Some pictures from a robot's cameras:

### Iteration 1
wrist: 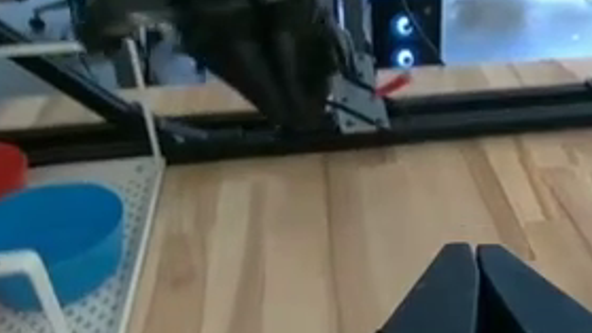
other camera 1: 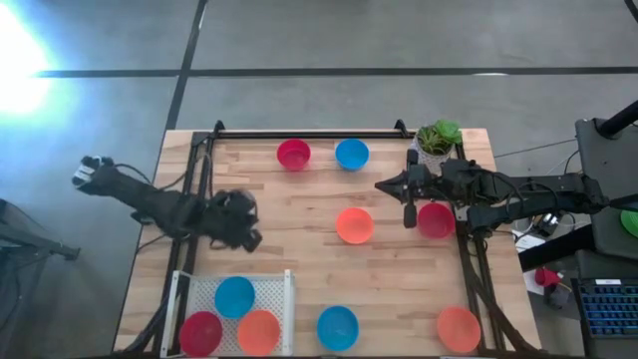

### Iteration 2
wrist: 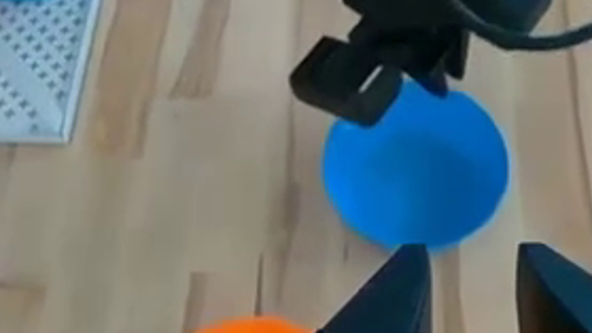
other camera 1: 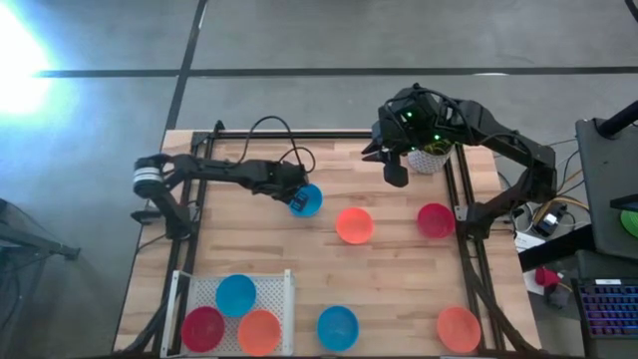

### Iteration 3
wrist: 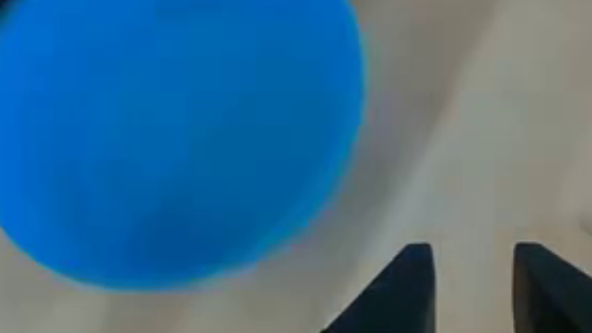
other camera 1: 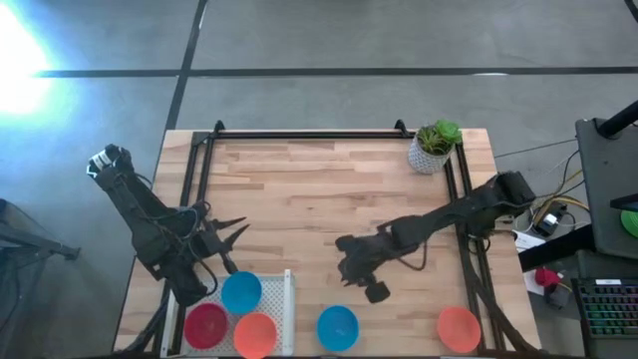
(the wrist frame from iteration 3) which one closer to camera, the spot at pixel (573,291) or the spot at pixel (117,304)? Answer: the spot at pixel (573,291)
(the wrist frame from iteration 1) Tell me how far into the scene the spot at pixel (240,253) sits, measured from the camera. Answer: 59.5 cm
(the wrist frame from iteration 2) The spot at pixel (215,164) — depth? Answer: 50.0 cm
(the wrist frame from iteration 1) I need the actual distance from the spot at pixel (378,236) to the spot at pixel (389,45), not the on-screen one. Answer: 189.0 cm
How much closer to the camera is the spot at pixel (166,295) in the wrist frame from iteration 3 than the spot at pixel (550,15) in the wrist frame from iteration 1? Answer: 310.5 cm
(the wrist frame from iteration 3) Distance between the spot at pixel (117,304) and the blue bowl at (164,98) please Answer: 7.3 cm
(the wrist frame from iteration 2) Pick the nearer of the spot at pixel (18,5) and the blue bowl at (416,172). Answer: the blue bowl at (416,172)
